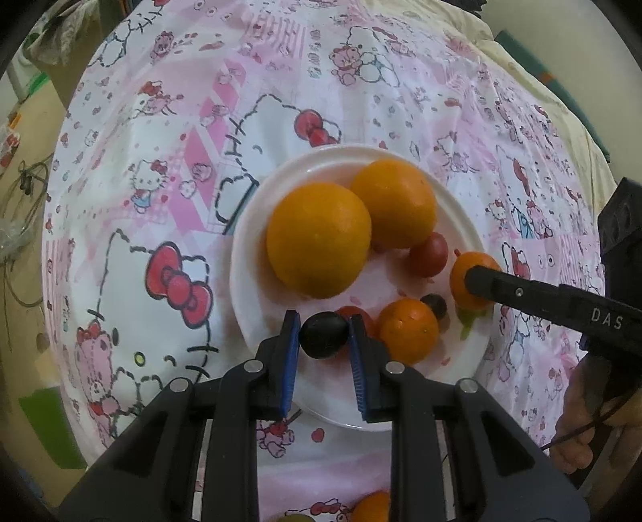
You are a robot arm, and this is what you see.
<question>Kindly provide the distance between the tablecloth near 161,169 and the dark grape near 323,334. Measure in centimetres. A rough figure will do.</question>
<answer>14cm</answer>
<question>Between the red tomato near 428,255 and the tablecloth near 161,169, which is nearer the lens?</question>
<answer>the tablecloth</answer>
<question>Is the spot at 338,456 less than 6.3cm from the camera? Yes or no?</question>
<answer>no</answer>
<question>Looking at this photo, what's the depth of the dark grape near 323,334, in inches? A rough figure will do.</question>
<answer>4in</answer>
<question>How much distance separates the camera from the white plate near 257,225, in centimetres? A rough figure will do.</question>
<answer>13cm</answer>
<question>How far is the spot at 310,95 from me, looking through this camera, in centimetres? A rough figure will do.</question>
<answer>20cm</answer>
